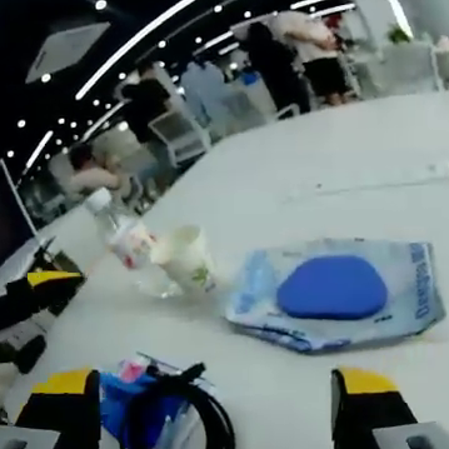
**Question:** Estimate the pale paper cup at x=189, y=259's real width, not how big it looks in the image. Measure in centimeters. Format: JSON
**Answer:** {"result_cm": 5.4}

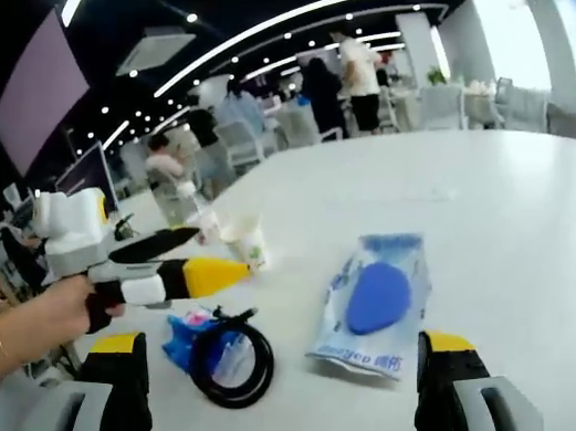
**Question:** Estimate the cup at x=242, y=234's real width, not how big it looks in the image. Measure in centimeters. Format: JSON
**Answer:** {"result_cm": 5.3}

